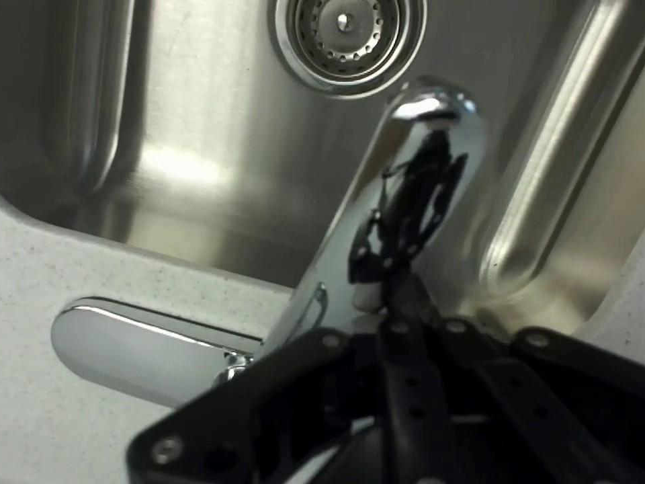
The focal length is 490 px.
Let me check the distance from point column 261, row 210 to point column 108, row 290. (in inches) Leave out the unit. Answer: 6.4
Quick sanity check: point column 439, row 257 more than 43 in out from the camera? Return a boolean. Answer: False
Point column 261, row 210 is how far from the camera (inches)? Leave out the unit. Answer: 16.9
How far does the camera sit from point column 231, row 251 (inches)? Leave out the unit. Answer: 14.5
